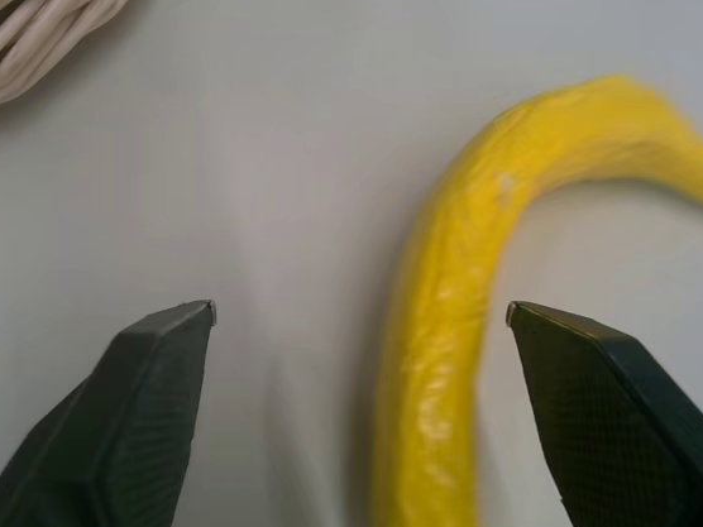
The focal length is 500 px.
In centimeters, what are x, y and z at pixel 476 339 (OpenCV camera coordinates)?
(2.6, 1.6, 10.5)

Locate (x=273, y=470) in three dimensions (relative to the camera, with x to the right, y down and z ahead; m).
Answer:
(-0.018, 0.049, 0.116)

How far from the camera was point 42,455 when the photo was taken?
0.06 meters

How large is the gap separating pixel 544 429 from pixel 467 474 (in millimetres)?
19

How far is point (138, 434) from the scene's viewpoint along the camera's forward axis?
0.199ft

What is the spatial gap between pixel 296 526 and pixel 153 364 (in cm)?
6.7

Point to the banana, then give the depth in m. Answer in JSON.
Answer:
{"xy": [452, 336], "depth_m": 0.102}

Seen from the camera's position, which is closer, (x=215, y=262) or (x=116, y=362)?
(x=116, y=362)

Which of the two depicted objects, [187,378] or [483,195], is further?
[483,195]

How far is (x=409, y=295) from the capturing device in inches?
4.20

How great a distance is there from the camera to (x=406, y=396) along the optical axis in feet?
0.32

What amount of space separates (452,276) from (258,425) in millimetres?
58

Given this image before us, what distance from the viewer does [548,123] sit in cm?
12.1

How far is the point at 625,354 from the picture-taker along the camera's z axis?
0.07m

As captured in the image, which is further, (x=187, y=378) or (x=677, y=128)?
(x=677, y=128)

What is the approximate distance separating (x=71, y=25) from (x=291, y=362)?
0.10m

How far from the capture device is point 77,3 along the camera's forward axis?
11.4cm

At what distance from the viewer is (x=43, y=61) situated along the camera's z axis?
116 mm
